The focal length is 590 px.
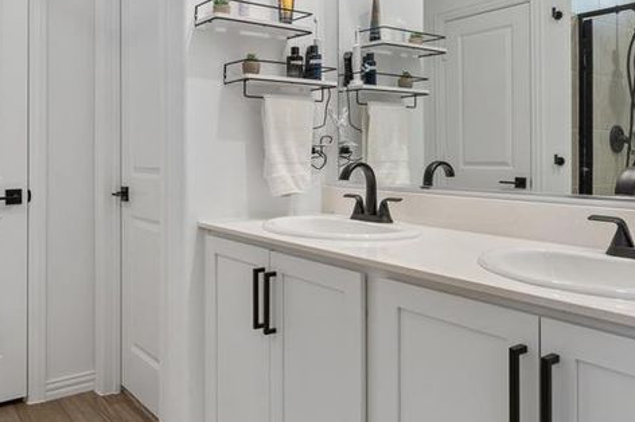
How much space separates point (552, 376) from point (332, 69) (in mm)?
1461

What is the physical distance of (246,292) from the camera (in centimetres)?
179

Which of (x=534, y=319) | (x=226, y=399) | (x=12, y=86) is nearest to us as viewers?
(x=534, y=319)

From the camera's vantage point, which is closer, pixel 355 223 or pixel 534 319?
pixel 534 319

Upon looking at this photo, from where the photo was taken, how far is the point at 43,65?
2.45 metres

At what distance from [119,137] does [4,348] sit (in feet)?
3.48

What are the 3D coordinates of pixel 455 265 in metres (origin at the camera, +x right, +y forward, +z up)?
(0.28, 1.31, -0.11)

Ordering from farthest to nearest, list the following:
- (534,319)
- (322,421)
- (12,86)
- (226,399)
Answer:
(12,86) > (226,399) > (322,421) > (534,319)

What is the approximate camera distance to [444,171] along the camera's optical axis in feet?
6.46

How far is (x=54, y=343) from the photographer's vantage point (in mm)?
2627

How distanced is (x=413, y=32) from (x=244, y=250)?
94cm

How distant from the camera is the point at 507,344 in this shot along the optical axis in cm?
115

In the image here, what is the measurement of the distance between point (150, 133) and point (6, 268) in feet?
2.88

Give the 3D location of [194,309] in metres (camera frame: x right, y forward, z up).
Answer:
(-0.43, 2.03, -0.34)

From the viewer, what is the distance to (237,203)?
212cm

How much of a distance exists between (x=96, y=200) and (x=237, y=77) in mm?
1089

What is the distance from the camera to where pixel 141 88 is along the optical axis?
244 centimetres

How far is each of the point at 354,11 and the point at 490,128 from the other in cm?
74

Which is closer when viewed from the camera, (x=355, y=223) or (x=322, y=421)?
(x=322, y=421)

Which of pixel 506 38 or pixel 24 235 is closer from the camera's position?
pixel 506 38

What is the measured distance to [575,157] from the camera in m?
1.64

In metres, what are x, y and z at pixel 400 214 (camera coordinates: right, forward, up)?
(0.27, 2.08, 0.00)

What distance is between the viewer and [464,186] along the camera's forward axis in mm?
1912
